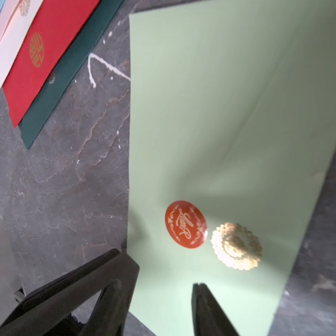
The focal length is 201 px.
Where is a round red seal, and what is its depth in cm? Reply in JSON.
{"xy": [186, 224], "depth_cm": 12.7}
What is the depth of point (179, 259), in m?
0.137
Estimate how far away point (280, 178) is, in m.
0.090
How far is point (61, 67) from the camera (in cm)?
16.6
